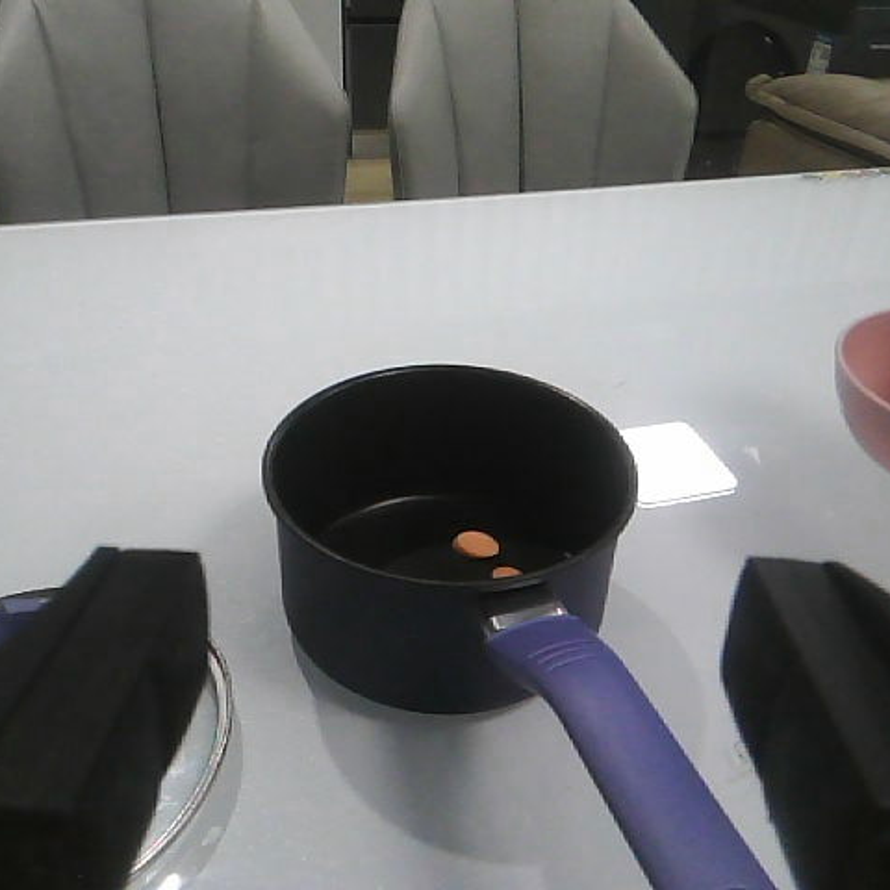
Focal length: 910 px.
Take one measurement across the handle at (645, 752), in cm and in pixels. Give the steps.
True size ≈ 2.9 cm
Edges: (598, 786), (673, 734)
Size in the image = √((673 - 598)² + (786 - 734)²) = 91 px
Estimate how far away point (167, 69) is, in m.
1.271
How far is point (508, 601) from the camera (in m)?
0.355
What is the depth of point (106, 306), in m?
0.709
